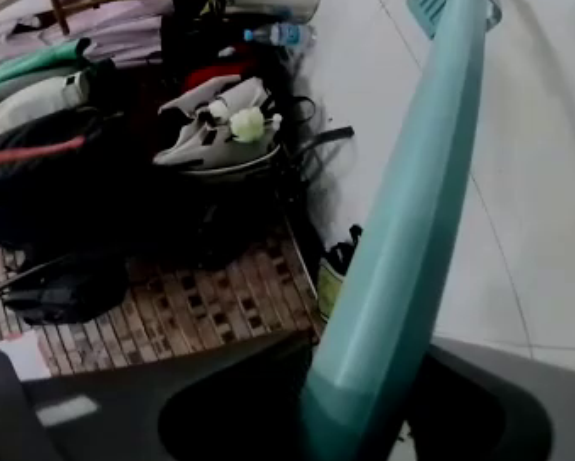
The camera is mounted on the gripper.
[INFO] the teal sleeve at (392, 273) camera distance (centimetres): 7.6
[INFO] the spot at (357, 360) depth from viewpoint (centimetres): 7.2
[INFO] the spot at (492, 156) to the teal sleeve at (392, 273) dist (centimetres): 41.1
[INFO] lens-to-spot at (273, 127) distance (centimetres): 72.2
